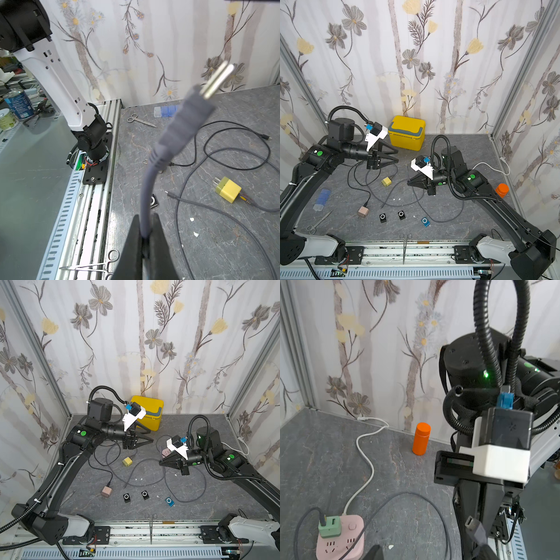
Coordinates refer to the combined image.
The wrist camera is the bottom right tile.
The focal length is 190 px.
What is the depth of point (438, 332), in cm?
62.6
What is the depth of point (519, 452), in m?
0.126
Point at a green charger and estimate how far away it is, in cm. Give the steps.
Position in the image: (330, 527)
Edge pixels: (328, 516), (331, 537)
Span in pixels = √((331 - 328)² + (537 - 516)²) = 21 px
Real span ≈ 4.5 cm
Distance from the camera = focal length × real span / span in pixels = 190 × 4.5 / 21 = 40.7 cm
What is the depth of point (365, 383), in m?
0.766
